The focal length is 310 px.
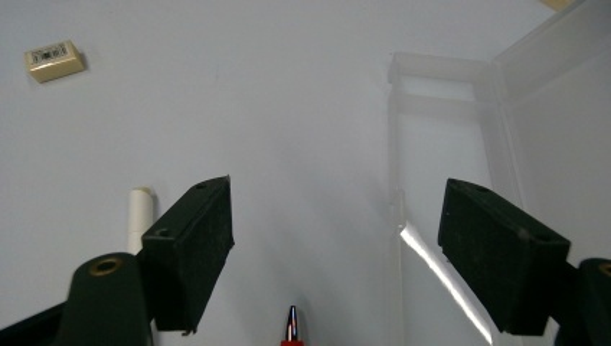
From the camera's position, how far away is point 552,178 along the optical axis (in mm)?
207

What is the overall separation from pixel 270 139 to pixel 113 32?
0.177m

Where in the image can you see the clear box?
(461, 144)

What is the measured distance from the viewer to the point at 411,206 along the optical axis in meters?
0.197

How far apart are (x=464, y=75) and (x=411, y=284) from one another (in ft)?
0.587

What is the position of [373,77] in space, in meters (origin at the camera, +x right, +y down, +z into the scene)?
(0.055, -0.077, 0.250)

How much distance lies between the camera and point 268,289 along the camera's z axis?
17.0cm

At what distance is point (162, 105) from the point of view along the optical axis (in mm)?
228

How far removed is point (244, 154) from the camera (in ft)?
0.690

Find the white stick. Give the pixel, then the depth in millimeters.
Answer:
(140, 216), 178 millimeters

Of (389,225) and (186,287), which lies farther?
(389,225)

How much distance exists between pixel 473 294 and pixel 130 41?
1.022 feet

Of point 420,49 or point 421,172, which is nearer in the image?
point 421,172

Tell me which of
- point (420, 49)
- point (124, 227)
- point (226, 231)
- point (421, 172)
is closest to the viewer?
point (226, 231)

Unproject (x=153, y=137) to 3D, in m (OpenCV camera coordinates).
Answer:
(-0.104, -0.024, 0.215)

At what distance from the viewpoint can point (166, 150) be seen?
0.210m

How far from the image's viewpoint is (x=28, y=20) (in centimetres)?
26.8

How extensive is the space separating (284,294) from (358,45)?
0.686 ft

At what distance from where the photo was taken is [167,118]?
22.3cm

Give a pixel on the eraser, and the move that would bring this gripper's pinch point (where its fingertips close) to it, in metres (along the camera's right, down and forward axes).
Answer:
[56,61], offset (-0.192, -0.089, 0.117)
